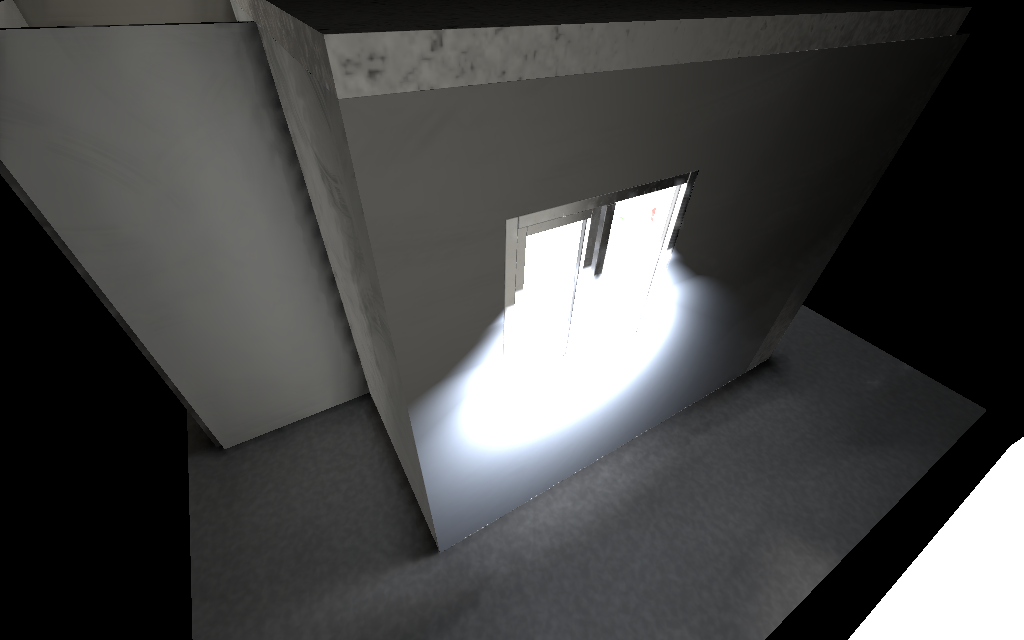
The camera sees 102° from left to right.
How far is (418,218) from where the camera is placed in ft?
3.928

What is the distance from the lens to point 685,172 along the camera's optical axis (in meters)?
1.709

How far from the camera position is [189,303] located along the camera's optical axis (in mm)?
2410

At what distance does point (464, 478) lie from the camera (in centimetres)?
223.4

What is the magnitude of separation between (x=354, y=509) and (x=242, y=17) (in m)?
3.117

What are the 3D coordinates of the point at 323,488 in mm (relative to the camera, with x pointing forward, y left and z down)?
(2938, 1332, 1190)

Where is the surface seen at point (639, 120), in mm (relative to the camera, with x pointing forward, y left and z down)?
(1418, -435, -680)

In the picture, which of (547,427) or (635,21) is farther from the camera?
(547,427)

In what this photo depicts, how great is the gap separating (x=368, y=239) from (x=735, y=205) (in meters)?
1.789

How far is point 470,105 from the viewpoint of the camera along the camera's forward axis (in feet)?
3.564

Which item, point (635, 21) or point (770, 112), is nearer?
point (635, 21)

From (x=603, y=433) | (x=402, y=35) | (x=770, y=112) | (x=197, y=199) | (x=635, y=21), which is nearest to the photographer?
(x=402, y=35)

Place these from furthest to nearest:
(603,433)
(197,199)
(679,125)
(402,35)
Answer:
(603,433) → (197,199) → (679,125) → (402,35)

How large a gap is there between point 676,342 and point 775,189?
39.74 inches

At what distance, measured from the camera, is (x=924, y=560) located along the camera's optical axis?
102.26 inches

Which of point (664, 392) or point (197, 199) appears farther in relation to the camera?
point (664, 392)

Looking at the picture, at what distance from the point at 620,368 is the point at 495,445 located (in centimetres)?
85.6

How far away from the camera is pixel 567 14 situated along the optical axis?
1294 mm

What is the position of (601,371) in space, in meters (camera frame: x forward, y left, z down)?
(2.345, -0.505, 0.290)

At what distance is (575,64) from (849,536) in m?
3.410

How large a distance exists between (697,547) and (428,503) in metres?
1.796

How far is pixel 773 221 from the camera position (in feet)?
7.810

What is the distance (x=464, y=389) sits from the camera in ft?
5.837
